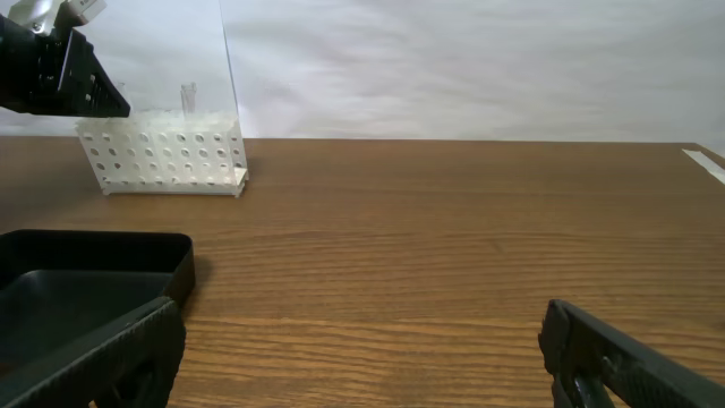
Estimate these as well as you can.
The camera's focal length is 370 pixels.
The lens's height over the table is 10 inches.
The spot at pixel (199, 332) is 0 inches above the table.
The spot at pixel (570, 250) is 0 inches above the table.
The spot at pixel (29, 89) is 6 inches above the table.
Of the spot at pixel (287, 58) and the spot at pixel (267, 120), the spot at pixel (287, 58) is higher.
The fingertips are 7 inches off the table.
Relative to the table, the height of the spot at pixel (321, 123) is 1 inch.
